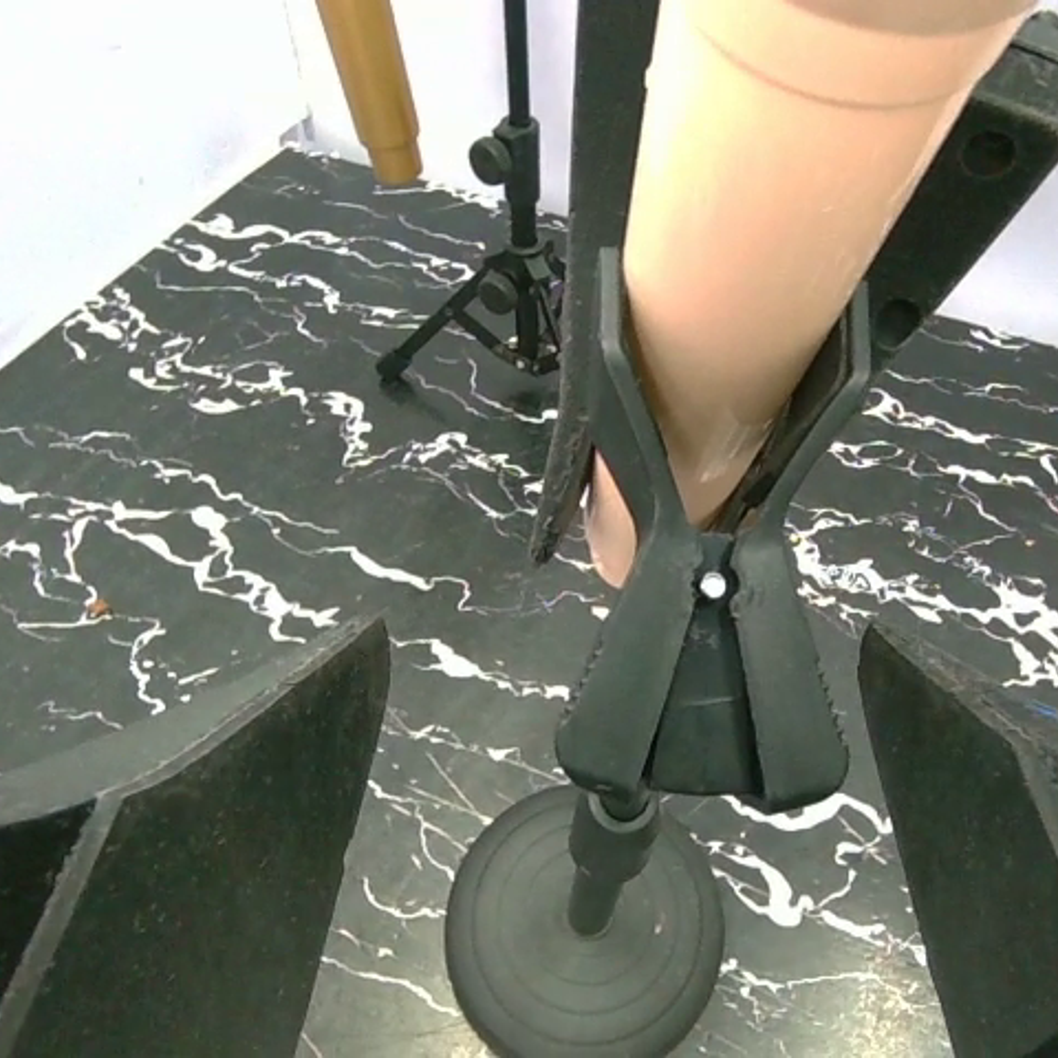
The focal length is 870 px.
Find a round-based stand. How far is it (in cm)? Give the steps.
Position in the image: (545, 990)
Opposite edges: (446, 922), (724, 922)
Apparent size = 724 - 446 = 278 px
True size ~ 11.1 cm
Distance = focal length * true size / apparent size = 870 * 11.1 / 278 = 34.7 cm
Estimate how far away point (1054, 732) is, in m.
0.09
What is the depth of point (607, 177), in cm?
15.4
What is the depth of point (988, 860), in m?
0.10
